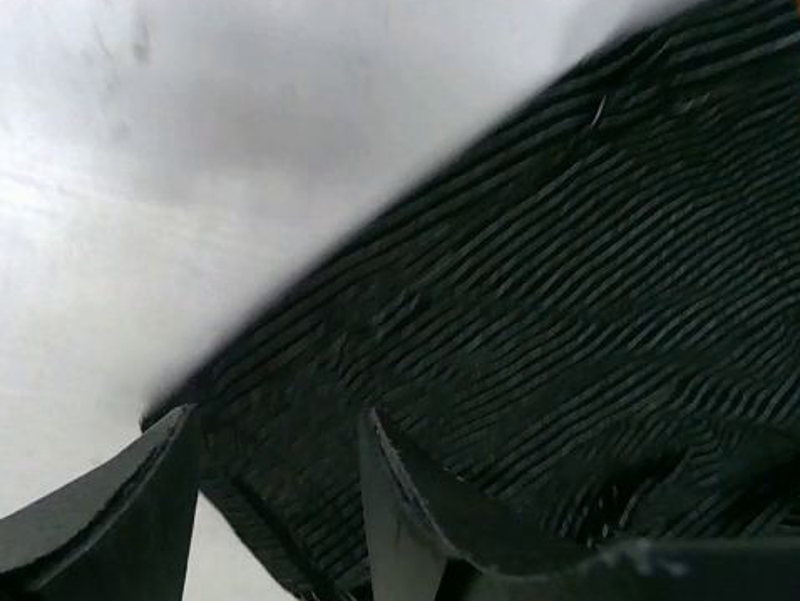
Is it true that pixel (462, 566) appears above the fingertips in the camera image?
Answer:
No.
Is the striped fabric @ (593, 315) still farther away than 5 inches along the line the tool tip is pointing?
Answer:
No.
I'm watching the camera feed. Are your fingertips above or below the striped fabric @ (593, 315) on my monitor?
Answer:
Below.
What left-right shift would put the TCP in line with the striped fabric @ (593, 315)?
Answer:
Right 4.3 inches.
